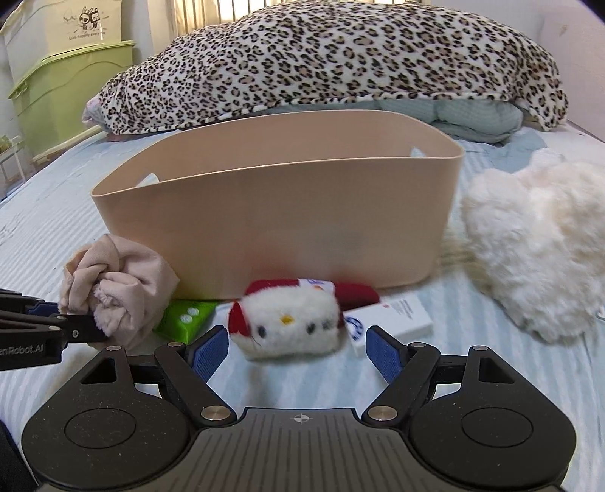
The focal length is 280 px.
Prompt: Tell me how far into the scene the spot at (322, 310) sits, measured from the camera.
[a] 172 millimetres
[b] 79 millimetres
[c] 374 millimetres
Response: a

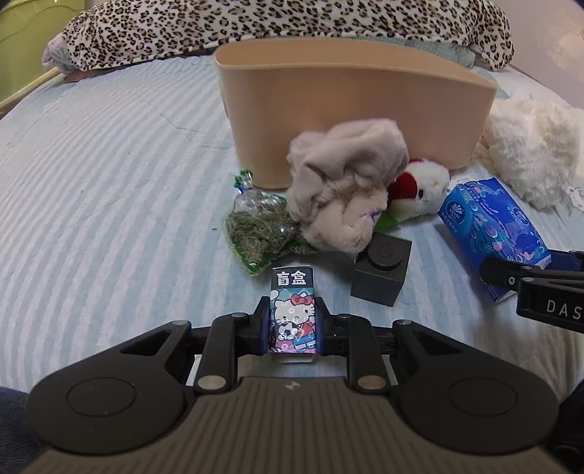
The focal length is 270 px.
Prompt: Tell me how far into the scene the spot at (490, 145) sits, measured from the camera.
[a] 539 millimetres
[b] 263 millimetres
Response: b

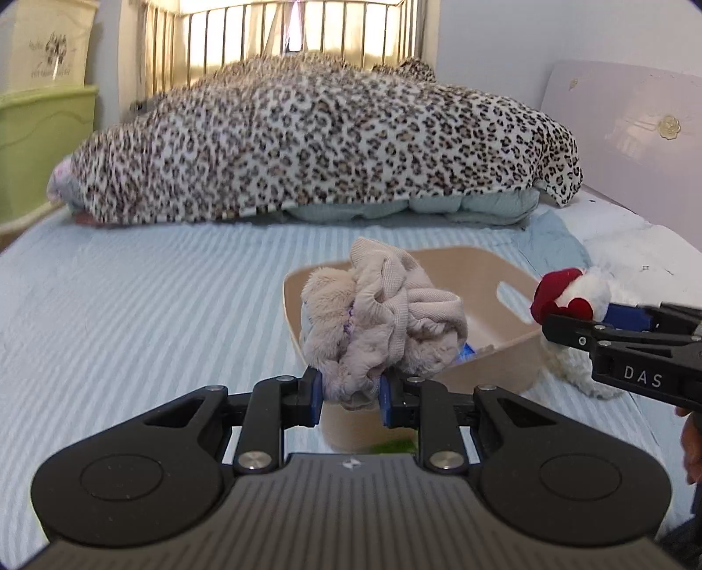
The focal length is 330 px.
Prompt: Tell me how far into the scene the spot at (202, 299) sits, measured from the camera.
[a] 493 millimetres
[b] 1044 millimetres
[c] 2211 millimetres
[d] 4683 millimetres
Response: a

